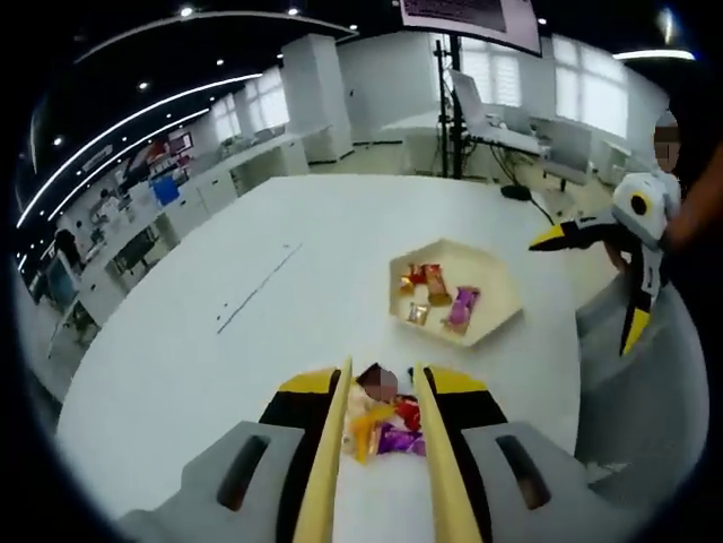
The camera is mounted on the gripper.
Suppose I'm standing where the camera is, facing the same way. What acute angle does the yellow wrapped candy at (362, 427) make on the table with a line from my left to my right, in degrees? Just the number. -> 58
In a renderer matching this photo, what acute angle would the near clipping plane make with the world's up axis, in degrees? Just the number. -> 40
